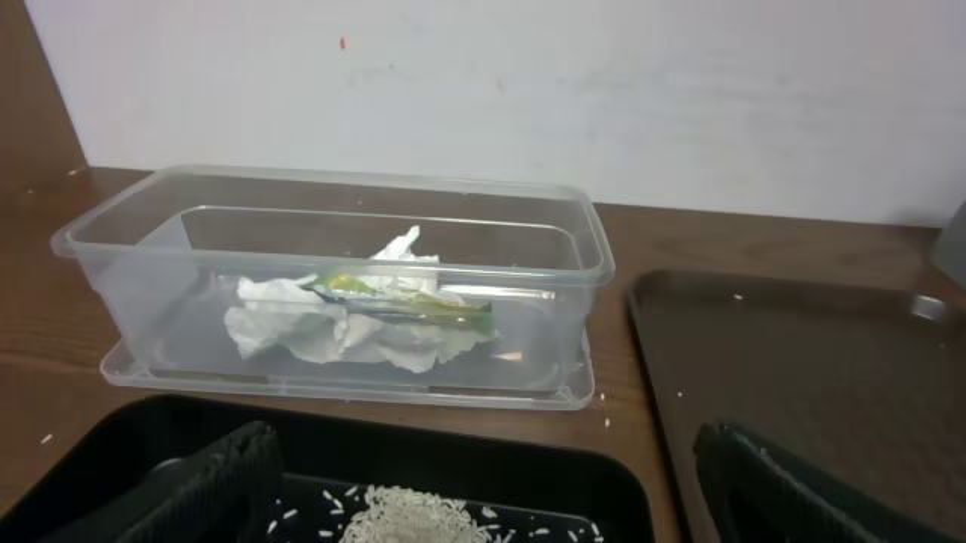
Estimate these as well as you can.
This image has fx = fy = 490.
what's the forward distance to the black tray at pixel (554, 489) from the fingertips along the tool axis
105 millimeters
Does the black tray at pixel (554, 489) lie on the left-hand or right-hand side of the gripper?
right
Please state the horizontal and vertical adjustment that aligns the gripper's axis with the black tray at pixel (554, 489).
35 millimeters right; 137 millimeters down
